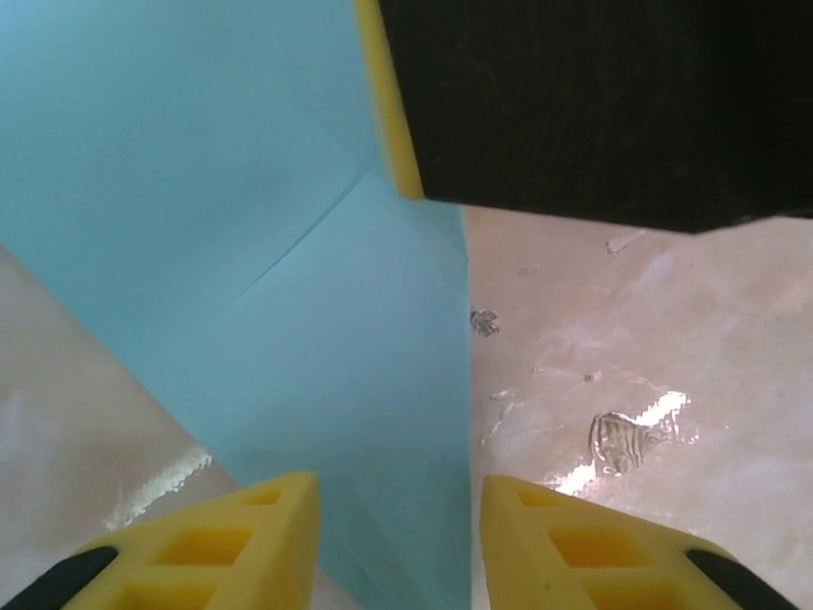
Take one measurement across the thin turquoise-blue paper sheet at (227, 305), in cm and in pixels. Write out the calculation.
Real size ≈ 9.1 cm
Endpoints: (65, 305), (466, 305)
Size in the image = 466 − 65 = 401 px
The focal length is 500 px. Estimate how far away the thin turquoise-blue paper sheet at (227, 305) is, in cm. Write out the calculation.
Depth = focal length × real size / size in the image = 500 × 9.1 / 401 = 11.3 cm
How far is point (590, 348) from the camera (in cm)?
11.7
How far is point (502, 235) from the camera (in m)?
0.117
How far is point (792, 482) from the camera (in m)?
0.119
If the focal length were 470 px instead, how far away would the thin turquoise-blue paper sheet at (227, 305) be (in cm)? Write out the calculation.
Depth = focal length × real size / size in the image = 470 × 9.1 / 401 = 10.7 cm
